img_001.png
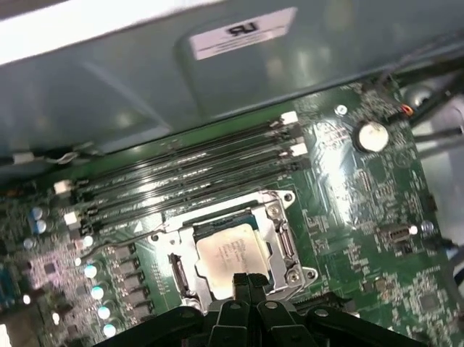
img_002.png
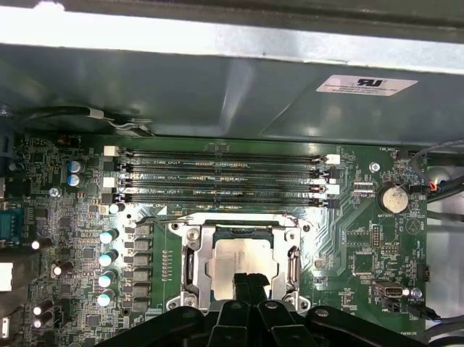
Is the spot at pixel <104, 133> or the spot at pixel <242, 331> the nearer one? spot at pixel <242, 331>
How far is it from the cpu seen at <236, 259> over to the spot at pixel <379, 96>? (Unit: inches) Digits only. 5
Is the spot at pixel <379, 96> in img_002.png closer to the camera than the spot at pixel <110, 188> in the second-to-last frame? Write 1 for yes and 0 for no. 1
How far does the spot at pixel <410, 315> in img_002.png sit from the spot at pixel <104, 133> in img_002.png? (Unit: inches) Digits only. 10
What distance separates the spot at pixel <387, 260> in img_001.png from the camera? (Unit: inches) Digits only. 8
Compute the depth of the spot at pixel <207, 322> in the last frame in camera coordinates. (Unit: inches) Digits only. 4
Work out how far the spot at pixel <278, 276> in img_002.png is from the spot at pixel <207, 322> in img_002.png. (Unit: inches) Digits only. 4
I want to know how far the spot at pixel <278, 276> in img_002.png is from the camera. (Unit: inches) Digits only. 8
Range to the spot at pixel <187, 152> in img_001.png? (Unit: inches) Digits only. 8
